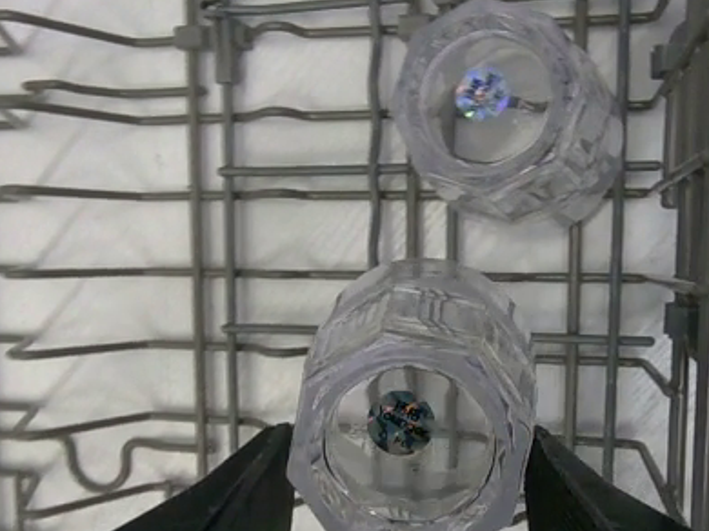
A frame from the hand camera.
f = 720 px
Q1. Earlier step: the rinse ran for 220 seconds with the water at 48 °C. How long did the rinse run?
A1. 220 seconds

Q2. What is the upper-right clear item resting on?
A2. It is resting on the grey wire rack.

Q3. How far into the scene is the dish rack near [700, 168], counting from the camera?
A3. 15.6 cm

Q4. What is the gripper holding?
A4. It is holding a clear faceted glass.

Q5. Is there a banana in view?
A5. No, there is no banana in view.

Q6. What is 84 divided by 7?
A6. 12

